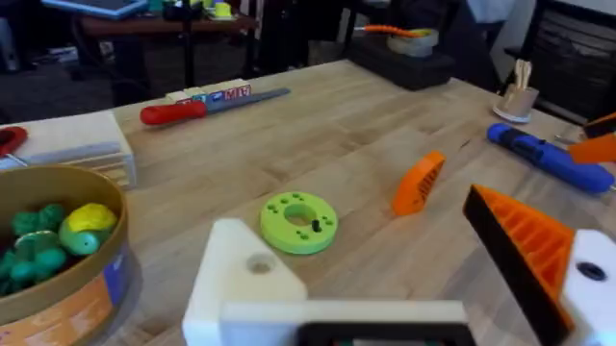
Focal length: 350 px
Taking depth into account, what's the distance between the bucket located at [48, 259] and the point at [79, 111]?
Answer: 240.7cm.
what depth is the bucket located at [48, 259] at
Answer: 21.6cm.
Where along the depth axis is the lime-green disc located at [299, 221], counting from the camera?
Answer: 41.4cm.
For this photo, is the point at [503, 160] or the point at [195, 25] closer to the camera?
Answer: The point at [503, 160].
Work out how far the point at [195, 25] is from the lime-green disc located at [299, 221].
Answer: 124.9cm.
What depth would a depth sensor at the camera report for the point at [314, 274]?
Answer: 36.0cm.
